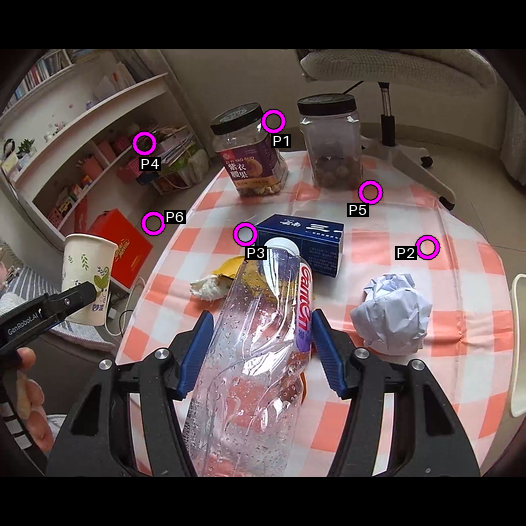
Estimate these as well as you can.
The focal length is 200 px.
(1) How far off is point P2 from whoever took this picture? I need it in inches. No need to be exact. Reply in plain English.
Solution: From the viewpoint of this photo, point P2 is 8 in away.
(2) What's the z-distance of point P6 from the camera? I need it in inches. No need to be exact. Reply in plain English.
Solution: In camera coordinates, point P6 has a depth of 43 in.
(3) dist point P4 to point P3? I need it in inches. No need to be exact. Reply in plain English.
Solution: Straight-line distance, point P4 to point P3: 46 in.
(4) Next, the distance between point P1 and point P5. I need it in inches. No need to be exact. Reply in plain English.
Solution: The 3D distance between point P1 and point P5 comes to 40 in.
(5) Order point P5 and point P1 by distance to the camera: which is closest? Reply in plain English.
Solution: Between point P5 and point P1, the one more in the foreground is point P5.
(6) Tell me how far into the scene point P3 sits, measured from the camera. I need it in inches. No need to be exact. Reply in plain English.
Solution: The camera is separated from point P3 by 10 in.
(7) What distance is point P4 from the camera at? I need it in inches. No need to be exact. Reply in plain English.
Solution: The camera's distance to point P4 comes out to 36 in.
